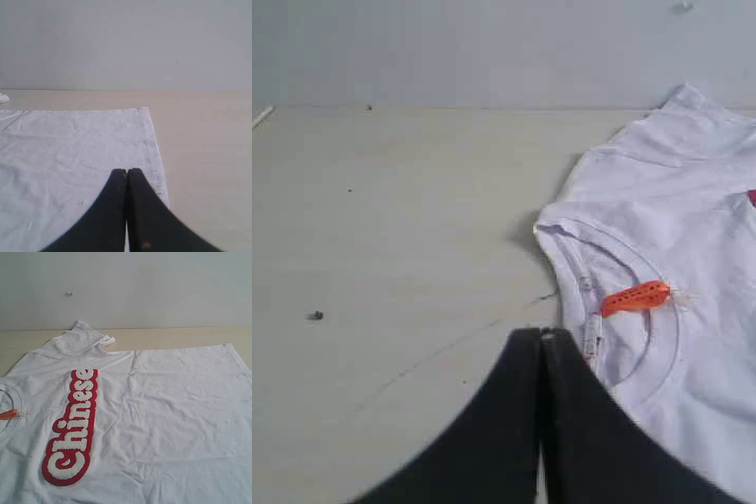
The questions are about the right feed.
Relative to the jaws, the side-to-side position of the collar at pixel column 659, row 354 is 0.08 meters right.
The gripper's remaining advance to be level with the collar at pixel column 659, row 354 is 0.19 meters.
